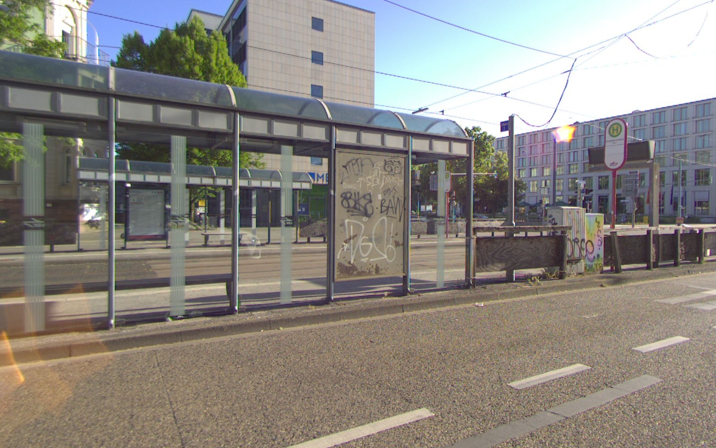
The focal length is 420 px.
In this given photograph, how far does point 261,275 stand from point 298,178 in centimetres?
919

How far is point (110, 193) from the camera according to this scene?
4.93 meters

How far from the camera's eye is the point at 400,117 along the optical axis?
6.82 m

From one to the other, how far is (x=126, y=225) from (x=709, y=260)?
59.3 feet

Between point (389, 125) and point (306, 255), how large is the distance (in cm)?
782

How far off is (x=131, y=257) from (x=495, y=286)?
10731 millimetres

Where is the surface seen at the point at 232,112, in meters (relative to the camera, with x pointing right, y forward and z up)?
(-1.59, 5.38, 1.36)

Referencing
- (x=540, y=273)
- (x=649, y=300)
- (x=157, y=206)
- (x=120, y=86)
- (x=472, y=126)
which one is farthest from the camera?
(x=472, y=126)

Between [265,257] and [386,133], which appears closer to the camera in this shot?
[386,133]

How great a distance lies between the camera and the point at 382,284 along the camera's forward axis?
7327mm

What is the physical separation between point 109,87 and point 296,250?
10750 millimetres

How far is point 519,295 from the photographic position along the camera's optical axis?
7232 mm

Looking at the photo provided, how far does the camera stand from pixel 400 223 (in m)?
6.78

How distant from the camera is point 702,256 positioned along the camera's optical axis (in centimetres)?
1241

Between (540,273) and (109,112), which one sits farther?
(540,273)

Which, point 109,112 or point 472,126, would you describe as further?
point 472,126

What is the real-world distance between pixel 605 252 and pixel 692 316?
426 centimetres

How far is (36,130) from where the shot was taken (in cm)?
447

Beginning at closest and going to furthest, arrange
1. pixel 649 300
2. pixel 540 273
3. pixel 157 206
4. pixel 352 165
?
pixel 352 165 → pixel 649 300 → pixel 540 273 → pixel 157 206

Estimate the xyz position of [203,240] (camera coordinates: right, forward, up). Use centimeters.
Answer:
(-602, 1662, -61)

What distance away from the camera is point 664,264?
416 inches

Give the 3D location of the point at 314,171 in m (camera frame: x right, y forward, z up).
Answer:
(-4.51, 43.42, 5.19)

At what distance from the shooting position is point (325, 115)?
598 cm
